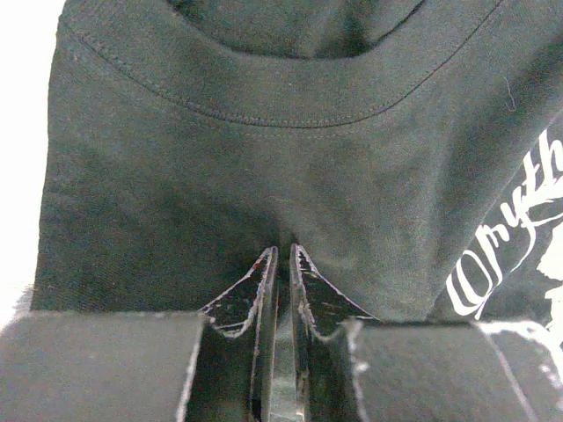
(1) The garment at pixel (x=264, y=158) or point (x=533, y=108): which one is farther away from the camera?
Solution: point (x=533, y=108)
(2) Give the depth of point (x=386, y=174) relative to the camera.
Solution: 14.2 cm
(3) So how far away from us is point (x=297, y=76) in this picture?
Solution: 11.8 cm
